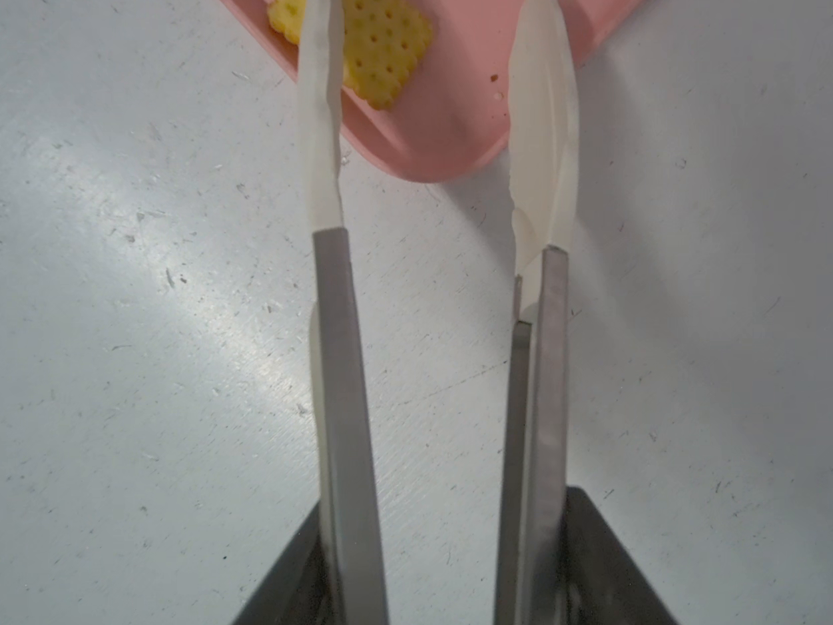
To aim the arm at the square yellow cookie at x=385, y=35, jog it 1.5 centimetres left and 8.4 centimetres up.
